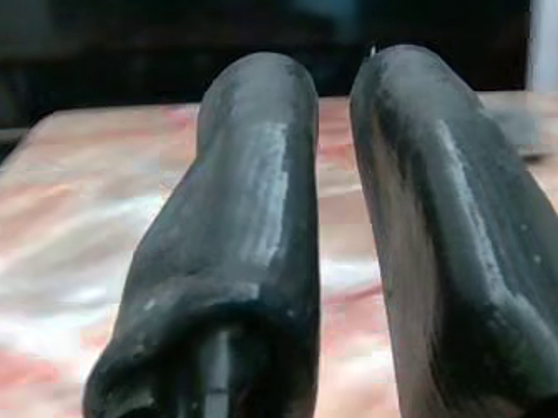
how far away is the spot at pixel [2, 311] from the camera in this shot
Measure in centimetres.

45 cm

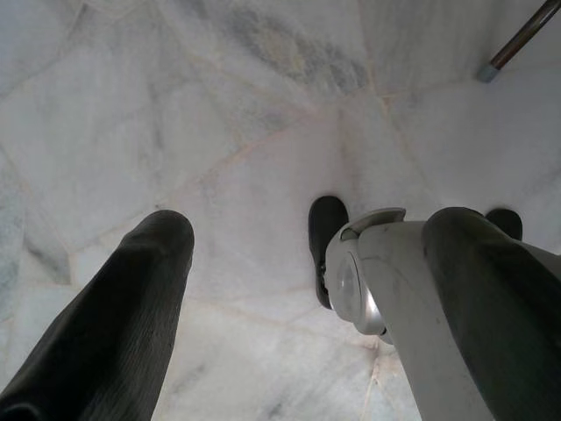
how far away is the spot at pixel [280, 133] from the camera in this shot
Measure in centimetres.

59 cm

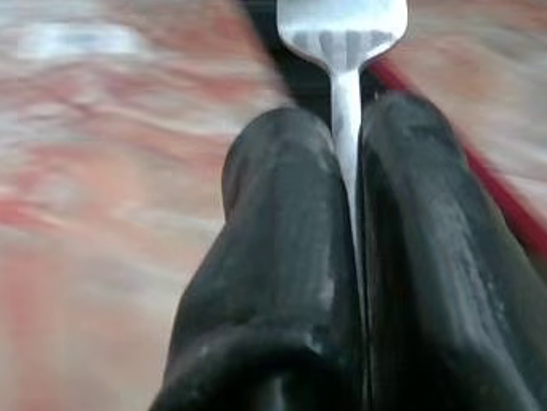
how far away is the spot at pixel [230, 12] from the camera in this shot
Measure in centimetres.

75 cm

